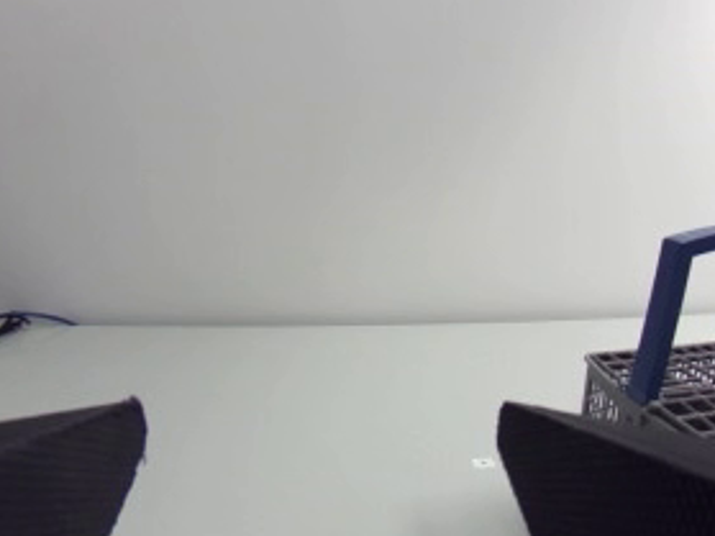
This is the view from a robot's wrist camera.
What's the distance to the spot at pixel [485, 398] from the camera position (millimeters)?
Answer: 569 mm
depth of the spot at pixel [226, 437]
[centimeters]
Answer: 48.3 cm
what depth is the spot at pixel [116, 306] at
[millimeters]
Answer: 788 mm
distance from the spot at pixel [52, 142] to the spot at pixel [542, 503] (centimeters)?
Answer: 80.8 cm
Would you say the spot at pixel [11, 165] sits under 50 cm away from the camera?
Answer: No
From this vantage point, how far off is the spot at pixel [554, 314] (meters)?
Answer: 0.845 m
